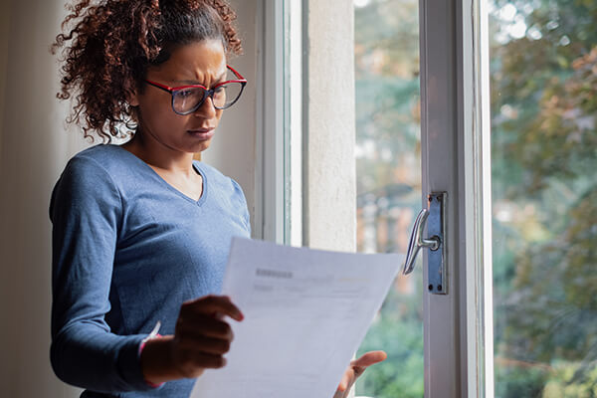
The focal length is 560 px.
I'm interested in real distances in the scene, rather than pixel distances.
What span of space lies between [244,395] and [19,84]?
794 millimetres

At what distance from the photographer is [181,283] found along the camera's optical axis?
875mm

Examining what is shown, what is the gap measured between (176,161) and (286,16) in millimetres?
730

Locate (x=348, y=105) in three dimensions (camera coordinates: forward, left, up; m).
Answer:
(1.44, -0.13, 0.24)

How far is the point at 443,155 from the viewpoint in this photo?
3.47ft

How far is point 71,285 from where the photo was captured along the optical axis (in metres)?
0.75

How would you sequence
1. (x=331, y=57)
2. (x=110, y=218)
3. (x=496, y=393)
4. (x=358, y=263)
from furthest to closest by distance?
(x=331, y=57), (x=496, y=393), (x=110, y=218), (x=358, y=263)

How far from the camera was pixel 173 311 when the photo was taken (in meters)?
0.87

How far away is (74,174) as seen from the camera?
2.72ft

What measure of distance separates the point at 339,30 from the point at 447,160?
593mm

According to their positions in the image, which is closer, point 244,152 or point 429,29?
point 429,29

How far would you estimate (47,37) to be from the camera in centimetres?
115

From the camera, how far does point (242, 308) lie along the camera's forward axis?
22.2 inches

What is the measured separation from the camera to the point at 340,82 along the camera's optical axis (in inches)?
57.8

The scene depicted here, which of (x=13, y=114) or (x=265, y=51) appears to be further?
(x=265, y=51)

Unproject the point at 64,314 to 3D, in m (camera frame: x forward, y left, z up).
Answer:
(0.73, 0.31, -0.15)

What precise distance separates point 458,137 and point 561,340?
392 millimetres

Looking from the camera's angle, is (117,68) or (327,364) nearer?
(327,364)

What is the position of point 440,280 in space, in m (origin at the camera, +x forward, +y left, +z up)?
(1.04, -0.26, -0.15)

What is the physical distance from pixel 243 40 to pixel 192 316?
110cm

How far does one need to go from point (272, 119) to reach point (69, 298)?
2.94 feet

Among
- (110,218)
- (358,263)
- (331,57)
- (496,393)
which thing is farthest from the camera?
(331,57)

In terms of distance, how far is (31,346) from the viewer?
109 cm
